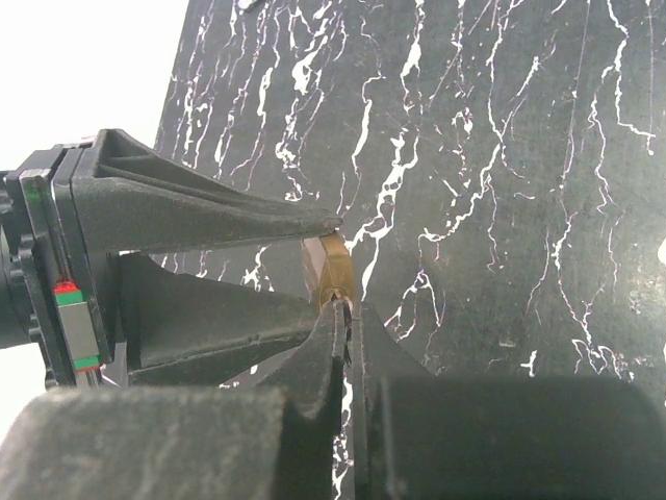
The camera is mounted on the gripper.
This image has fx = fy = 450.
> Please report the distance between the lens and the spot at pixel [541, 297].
25.7 centimeters.
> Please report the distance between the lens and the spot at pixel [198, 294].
17.6 centimeters.
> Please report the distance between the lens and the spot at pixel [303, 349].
10.1 centimeters.
